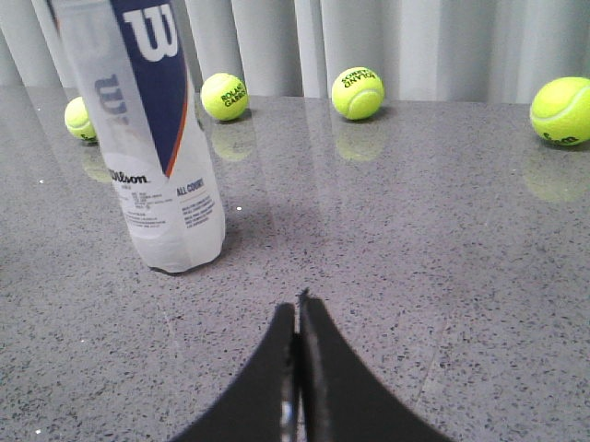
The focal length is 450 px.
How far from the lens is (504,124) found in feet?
1.724

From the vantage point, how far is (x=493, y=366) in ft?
0.812

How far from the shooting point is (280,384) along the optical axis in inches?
3.01

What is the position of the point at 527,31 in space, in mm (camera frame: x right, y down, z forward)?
(286, -217, 556)

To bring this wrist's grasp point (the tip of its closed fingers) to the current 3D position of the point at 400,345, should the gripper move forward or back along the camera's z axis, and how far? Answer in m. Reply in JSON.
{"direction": "forward", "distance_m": 0.150}

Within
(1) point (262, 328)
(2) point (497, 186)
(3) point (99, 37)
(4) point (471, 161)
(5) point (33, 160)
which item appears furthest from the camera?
(5) point (33, 160)

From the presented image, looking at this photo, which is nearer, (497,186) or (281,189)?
(497,186)

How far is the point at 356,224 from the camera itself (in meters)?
0.385

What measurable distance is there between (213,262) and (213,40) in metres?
0.535

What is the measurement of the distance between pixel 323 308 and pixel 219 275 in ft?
0.823

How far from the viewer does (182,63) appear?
288 mm

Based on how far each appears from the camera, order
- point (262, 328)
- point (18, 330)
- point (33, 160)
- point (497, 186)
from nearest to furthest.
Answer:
point (262, 328)
point (18, 330)
point (497, 186)
point (33, 160)

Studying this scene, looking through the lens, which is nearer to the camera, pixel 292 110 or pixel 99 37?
pixel 99 37

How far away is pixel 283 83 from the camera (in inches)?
29.97

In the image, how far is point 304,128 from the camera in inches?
23.69

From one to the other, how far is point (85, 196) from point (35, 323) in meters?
0.202

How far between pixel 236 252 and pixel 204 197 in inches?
2.50

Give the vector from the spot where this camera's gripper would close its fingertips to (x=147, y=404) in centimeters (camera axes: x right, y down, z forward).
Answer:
(-8.4, 7.6, 13.9)

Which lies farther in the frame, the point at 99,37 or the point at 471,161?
the point at 471,161

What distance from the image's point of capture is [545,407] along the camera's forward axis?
0.223 metres

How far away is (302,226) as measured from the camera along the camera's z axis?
39.5 centimetres

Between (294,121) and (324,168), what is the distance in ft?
0.549

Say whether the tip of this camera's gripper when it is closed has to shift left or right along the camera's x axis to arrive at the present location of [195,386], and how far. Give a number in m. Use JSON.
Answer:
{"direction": "left", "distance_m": 0.058}

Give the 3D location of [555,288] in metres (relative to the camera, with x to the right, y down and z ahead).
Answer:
(0.168, 0.050, 0.291)

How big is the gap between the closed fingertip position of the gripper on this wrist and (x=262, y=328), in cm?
18.5

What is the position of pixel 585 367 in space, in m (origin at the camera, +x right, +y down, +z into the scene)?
(0.154, 0.082, 0.239)

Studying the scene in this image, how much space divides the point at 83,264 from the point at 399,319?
10.41 inches
